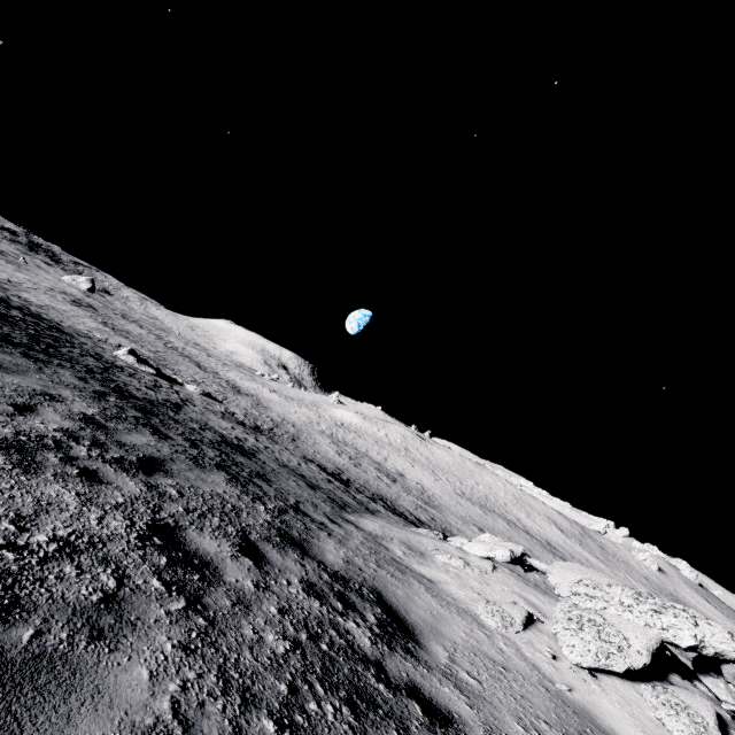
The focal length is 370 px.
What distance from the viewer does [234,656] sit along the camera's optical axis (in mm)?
2504

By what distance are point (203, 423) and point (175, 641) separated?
14688 mm

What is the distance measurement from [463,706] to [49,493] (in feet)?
13.7

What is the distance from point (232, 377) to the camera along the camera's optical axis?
75.2 meters

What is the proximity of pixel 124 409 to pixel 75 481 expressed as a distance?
242 inches

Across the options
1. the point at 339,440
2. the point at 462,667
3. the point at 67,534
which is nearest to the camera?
the point at 67,534

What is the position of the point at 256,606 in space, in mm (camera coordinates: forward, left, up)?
(3219, 971, -2097)

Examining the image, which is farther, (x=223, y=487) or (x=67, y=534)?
(x=223, y=487)

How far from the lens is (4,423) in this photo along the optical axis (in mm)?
4449

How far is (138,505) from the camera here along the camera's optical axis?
398cm

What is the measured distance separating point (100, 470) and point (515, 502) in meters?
74.0

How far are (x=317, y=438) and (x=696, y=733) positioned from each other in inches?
1900

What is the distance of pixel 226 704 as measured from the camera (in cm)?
210

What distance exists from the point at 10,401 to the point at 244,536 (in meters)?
4.10

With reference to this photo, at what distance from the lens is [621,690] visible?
5.23 m

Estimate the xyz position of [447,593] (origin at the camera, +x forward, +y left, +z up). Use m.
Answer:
(6.56, -1.43, -4.03)

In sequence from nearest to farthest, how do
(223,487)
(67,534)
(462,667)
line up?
(67,534)
(462,667)
(223,487)

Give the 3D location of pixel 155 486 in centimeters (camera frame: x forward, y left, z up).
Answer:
(481, 277, -156)

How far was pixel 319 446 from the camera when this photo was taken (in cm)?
4441

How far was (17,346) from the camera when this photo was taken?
1007 centimetres

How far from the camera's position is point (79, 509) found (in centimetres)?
332

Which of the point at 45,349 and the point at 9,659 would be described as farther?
the point at 45,349

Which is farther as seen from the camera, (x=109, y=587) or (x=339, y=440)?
(x=339, y=440)
